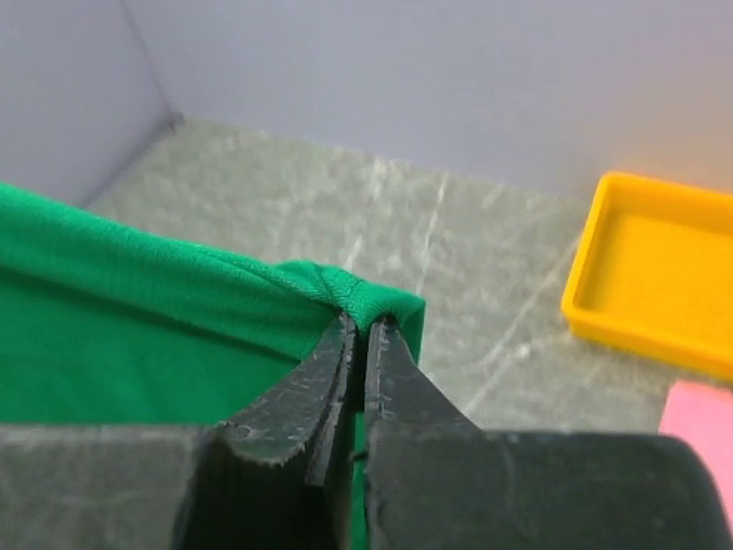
Q1. Please tell me the depth of pixel (183, 220) as seen from the camera. I need it in cm. No need to be exact. Answer in JSON.
A1. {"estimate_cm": 94}

Q2. Report the depth value at pixel (580, 413). I need it in cm. No need to be exact. Answer in JSON.
A2. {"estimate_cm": 65}

Q3. Judging by depth only, is pixel (576, 153) nearer to the viewer than pixel (64, 104)? Answer in JSON.
A3. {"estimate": true}

